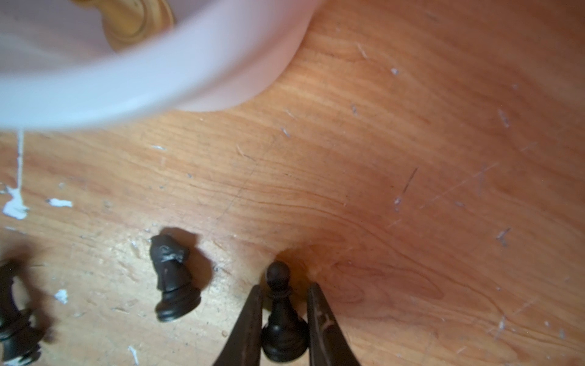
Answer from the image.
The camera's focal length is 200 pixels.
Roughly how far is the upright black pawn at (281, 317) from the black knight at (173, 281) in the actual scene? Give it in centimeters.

4.8 cm

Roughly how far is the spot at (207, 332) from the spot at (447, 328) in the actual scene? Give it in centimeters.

12.0 cm

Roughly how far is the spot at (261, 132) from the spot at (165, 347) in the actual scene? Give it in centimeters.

11.1 cm

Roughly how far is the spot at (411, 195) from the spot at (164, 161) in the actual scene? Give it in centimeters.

11.3 cm

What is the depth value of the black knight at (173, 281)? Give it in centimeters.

8.7 cm

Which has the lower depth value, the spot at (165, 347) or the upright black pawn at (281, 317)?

The upright black pawn at (281, 317)

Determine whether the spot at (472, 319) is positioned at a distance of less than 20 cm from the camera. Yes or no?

Yes

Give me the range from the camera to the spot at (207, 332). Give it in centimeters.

10.2 cm

